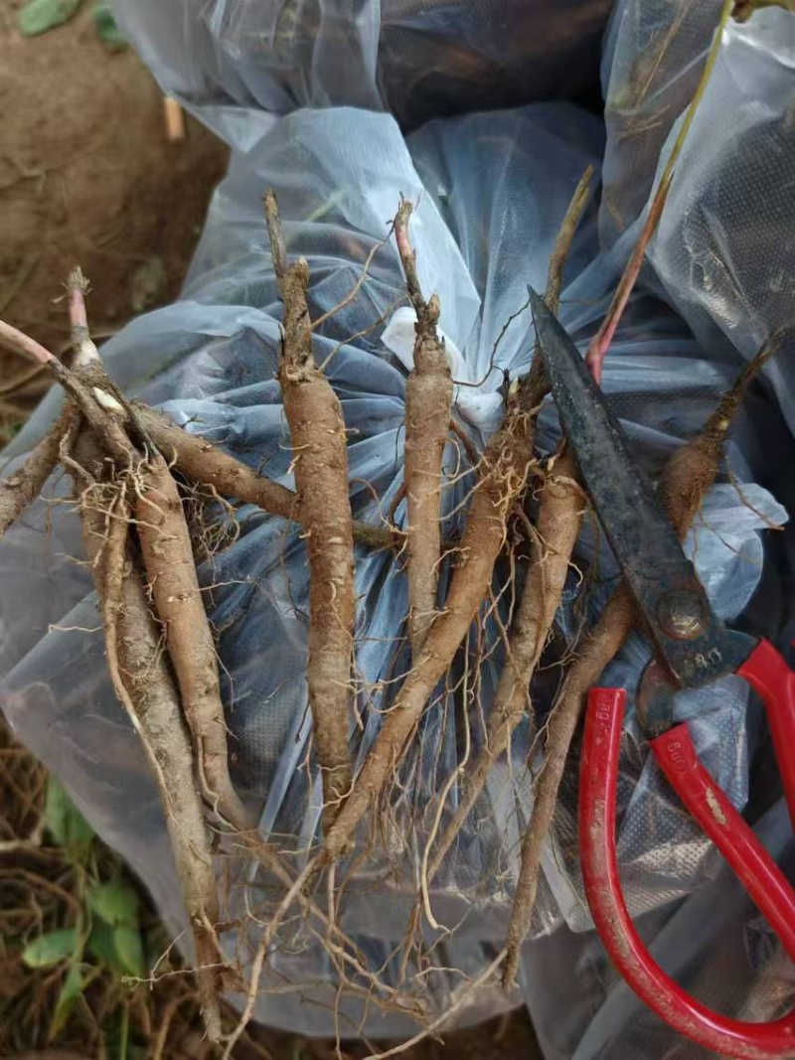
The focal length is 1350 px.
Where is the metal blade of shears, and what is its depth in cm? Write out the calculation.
Position in the image: (633, 520)
Opposite edges: (528, 287), (710, 679)
Size in pixels = sqrt((710 - 528)^2 + (679 - 287)^2) = 432 px
Physical size ≈ 9.4 cm
Depth = focal length * physical size / size in pixels = 1350 * 9.4 / 432 = 29.4 cm
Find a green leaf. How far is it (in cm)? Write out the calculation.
Position in the image: (66, 822)
Opposite edges: (48, 780), (82, 856)
Size in pixels = sqrt((82 - 48)^2 + (856 - 780)^2) = 83 px
Physical size ≈ 2.6 cm
Depth = focal length * physical size / size in pixels = 1350 * 2.6 / 83 = 42.3 cm
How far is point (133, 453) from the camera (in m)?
0.304
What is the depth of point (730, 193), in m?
0.305
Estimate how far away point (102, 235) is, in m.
0.443
